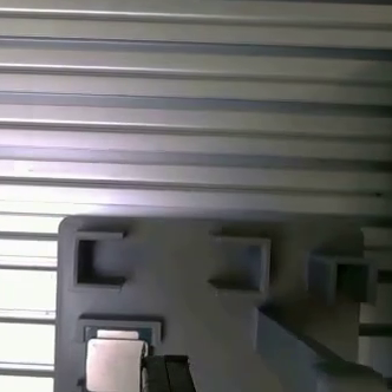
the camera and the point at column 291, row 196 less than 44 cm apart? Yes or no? Yes.
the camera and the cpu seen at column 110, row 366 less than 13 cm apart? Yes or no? No.
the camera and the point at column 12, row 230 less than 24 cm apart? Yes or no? No.
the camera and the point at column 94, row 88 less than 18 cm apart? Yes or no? No.
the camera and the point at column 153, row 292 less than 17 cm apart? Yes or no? No.
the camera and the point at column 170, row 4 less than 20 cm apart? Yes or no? No.
